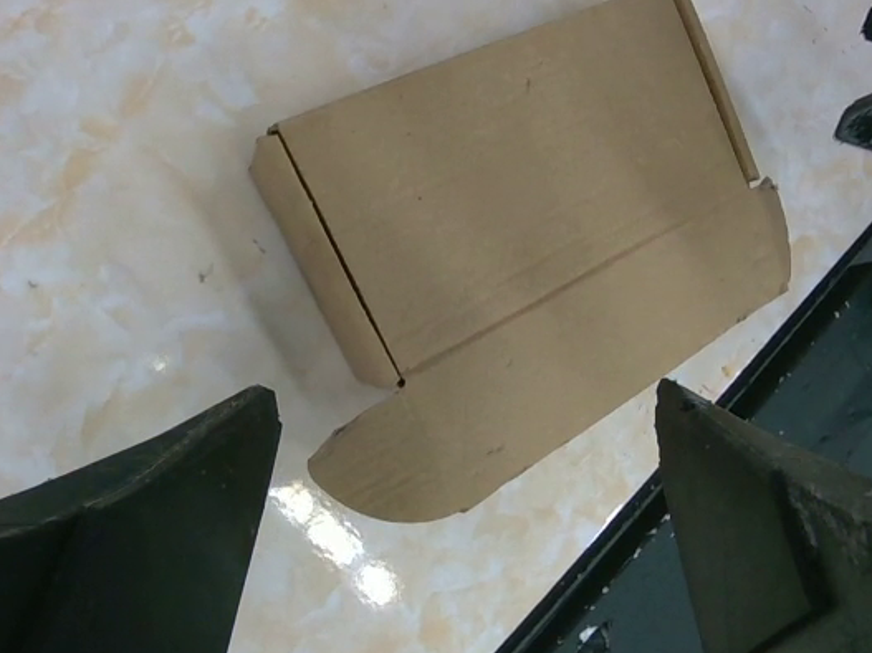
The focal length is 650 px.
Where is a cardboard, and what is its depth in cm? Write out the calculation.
Position in the image: (525, 225)
Endpoints: (443, 61), (580, 432)
Size in pixels = √((580 − 443)² + (432 − 61)²) = 395 px
Actual size ≈ 14.0 cm
Depth = focal length × actual size ÷ size in pixels = 650 × 14.0 ÷ 395 = 23.0 cm
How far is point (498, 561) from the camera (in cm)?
27.8
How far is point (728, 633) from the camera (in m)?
0.106
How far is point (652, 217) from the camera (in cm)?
25.2
